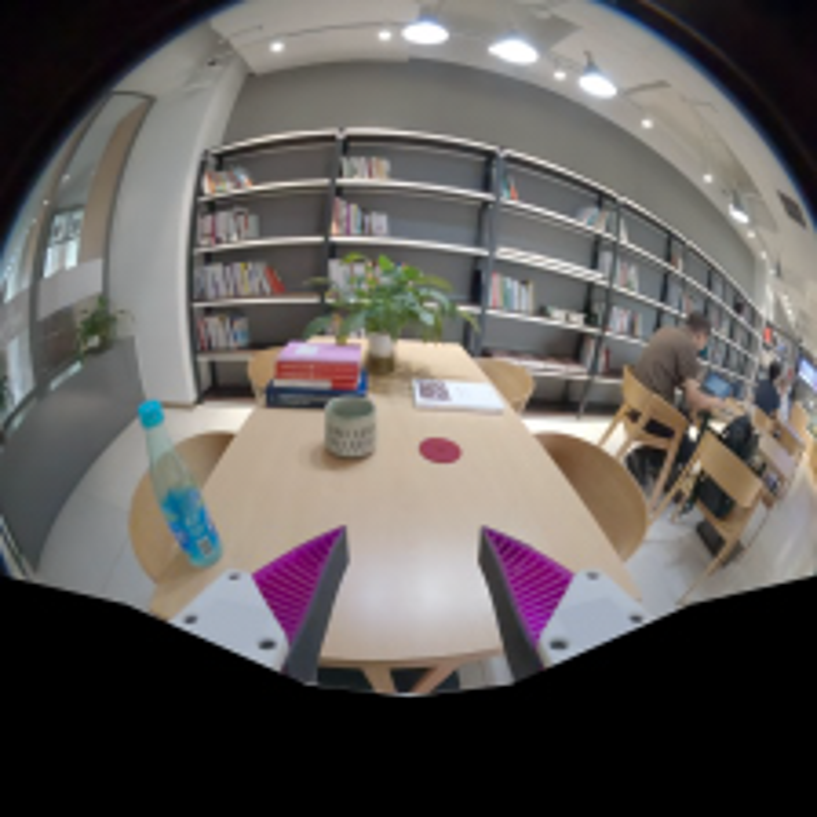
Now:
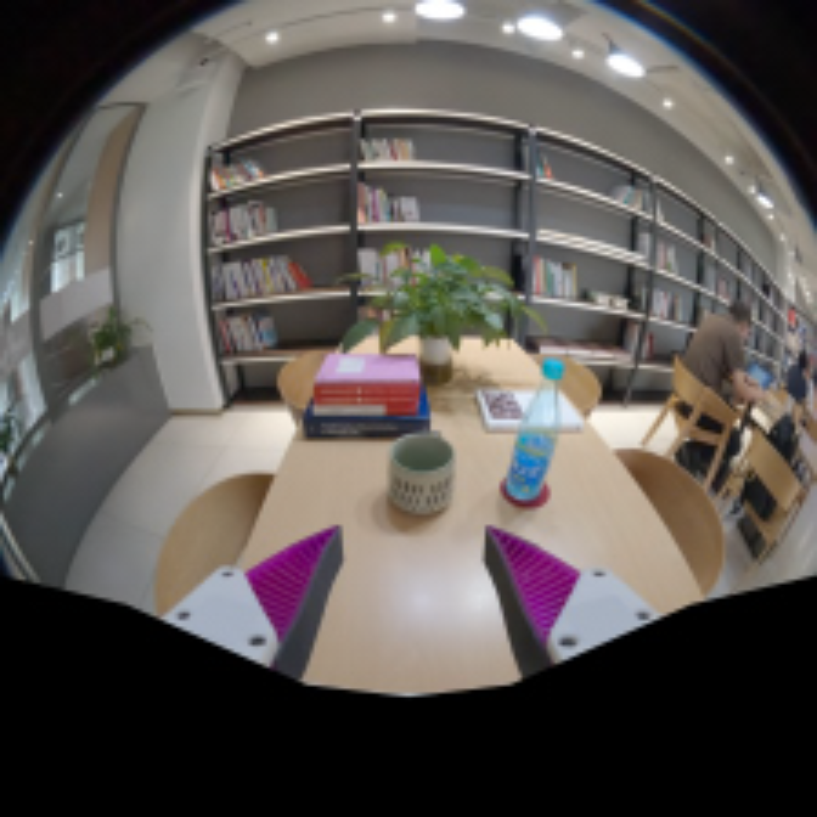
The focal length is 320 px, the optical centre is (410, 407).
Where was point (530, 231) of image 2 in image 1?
[490, 249]
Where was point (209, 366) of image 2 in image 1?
[185, 361]
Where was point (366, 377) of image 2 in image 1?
[318, 358]
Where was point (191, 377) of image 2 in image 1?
[168, 370]
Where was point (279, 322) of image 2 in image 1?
[252, 324]
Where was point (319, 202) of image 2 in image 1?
[298, 213]
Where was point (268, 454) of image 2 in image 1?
hidden
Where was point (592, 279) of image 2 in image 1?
[551, 295]
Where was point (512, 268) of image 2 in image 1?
[472, 282]
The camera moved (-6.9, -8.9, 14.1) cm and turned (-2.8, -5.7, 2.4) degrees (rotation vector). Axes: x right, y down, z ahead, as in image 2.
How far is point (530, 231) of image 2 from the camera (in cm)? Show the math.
Match in image 1: (490, 249)
Lens distortion: too large to triangulate
Estimated depth ≈ 163.4 cm
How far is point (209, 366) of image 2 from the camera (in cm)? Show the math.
Match in image 1: (185, 361)
Lens distortion: too large to triangulate
Estimated depth ≈ 201.4 cm
